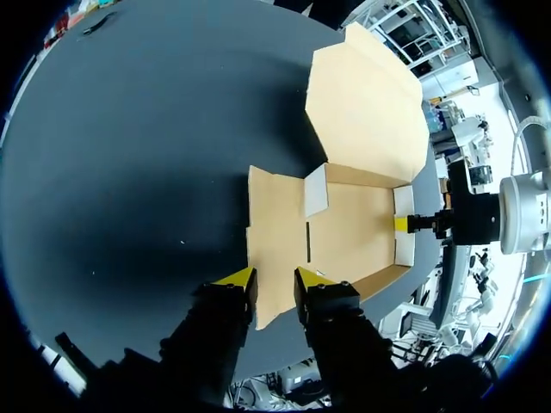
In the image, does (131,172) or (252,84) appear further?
(252,84)

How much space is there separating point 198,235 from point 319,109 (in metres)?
0.15

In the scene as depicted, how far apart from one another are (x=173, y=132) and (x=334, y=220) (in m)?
0.20

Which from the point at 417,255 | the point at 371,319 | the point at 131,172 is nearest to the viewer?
the point at 131,172

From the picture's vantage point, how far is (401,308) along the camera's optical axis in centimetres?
105.2

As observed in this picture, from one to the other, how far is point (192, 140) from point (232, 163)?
0.146 ft

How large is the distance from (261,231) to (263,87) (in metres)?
0.17

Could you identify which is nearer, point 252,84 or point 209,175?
point 209,175

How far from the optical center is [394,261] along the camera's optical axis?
0.26m

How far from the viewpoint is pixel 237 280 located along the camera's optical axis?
93 mm

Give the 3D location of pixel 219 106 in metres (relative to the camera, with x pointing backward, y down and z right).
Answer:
(-0.163, -0.099, -0.059)

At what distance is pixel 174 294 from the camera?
126mm

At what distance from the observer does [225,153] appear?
16.1cm

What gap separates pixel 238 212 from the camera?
0.16 m

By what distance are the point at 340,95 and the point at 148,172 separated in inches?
7.16

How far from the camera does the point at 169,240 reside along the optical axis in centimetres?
13.2

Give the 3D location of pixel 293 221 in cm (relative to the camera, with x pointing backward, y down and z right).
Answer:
(-18.1, 2.0, 1.6)

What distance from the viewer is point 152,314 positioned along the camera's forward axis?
113 millimetres

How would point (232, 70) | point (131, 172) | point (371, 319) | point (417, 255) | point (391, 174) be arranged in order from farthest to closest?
point (417, 255) → point (371, 319) → point (391, 174) → point (232, 70) → point (131, 172)

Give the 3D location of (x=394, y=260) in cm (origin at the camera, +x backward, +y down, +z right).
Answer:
(-25.9, 10.3, 20.7)

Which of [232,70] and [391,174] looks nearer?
[232,70]

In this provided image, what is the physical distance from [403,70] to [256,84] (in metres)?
0.21

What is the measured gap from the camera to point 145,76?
0.413 ft
